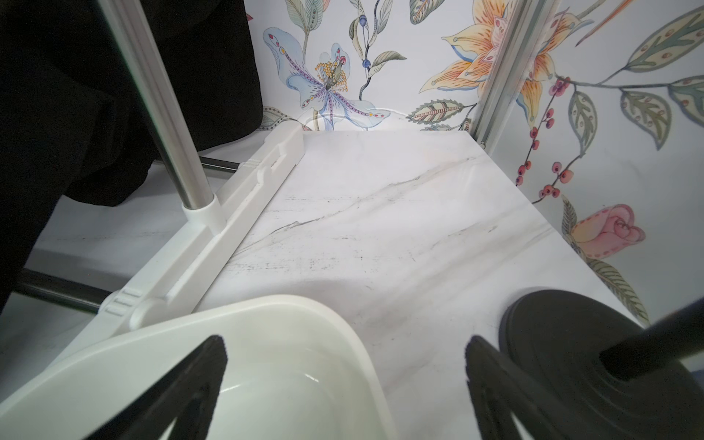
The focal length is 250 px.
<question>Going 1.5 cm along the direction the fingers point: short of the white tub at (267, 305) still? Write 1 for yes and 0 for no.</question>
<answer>1</answer>
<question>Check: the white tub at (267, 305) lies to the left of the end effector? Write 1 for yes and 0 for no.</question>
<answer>1</answer>
